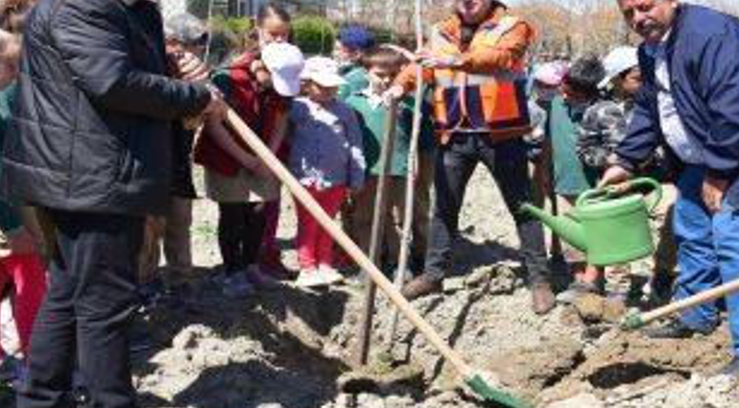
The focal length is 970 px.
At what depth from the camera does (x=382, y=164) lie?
496 centimetres

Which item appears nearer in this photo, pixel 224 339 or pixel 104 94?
pixel 104 94

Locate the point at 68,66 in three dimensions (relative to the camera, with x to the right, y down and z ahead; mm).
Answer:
(-991, -459, 3336)

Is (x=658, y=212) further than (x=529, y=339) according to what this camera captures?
Yes

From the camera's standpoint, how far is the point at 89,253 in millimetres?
3455

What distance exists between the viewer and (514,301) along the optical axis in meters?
5.86

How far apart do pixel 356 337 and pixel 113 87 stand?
8.72 feet

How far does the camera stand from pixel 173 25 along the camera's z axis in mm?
5192

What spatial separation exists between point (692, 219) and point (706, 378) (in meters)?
1.13

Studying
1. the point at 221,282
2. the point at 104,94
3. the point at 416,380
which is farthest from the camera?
the point at 221,282

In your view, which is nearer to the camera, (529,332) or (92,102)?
(92,102)

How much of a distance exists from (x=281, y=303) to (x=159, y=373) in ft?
3.95

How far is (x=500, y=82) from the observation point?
5576mm

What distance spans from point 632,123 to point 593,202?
1.76 feet

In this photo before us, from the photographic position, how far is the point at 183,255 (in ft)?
19.3

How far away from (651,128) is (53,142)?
2.96 meters

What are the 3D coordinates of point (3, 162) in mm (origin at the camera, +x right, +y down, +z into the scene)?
(-1278, -150, 3571)

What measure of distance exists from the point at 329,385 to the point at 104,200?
169 centimetres

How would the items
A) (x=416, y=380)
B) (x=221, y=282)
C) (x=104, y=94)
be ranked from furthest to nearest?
(x=221, y=282)
(x=416, y=380)
(x=104, y=94)

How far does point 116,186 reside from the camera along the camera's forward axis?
3.37 m

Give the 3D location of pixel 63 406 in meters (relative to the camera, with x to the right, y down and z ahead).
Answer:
(-1.12, 0.75, 3.76)

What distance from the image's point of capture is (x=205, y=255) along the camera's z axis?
707 centimetres

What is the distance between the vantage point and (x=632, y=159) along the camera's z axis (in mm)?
5008
